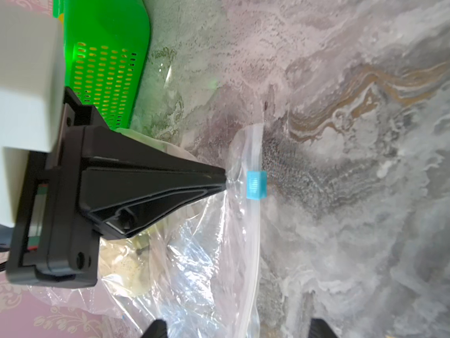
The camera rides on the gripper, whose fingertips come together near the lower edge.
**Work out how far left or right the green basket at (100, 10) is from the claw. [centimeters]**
Probably 15.1 cm left.

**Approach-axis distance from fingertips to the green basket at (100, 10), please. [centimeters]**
28.0 cm in the pointing direction.

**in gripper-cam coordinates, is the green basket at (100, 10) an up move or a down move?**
Shift up.

